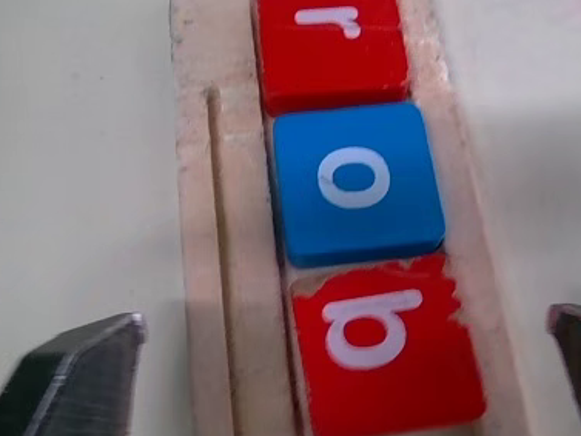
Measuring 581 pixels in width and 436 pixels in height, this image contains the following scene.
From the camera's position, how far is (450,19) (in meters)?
0.15

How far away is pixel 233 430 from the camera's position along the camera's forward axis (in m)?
0.10

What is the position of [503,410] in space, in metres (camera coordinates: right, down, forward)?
(0.039, 0.035, 0.108)

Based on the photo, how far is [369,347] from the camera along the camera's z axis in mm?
102

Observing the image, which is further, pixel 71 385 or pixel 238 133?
pixel 238 133

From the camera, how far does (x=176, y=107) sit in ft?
0.43

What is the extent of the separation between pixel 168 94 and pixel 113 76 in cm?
1.4

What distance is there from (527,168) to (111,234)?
0.292 ft

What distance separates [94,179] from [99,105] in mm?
18

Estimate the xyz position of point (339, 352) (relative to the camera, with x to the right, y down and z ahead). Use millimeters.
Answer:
(8, 23, 102)

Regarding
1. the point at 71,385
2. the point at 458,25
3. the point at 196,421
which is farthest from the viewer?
the point at 458,25

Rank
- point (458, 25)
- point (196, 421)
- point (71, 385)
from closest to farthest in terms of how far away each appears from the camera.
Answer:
point (71, 385), point (196, 421), point (458, 25)

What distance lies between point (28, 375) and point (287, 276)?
0.06 metres

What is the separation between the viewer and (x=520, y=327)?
0.385ft

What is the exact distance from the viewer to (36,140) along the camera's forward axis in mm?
134

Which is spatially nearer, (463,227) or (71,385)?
(71,385)

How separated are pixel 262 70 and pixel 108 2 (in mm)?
45

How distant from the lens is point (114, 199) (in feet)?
0.42

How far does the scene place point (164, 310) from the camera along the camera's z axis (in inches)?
4.63

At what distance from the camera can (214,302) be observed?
114 mm

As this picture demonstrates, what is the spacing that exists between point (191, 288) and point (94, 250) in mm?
23

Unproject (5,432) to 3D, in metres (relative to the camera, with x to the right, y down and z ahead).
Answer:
(-0.030, 0.023, 0.062)
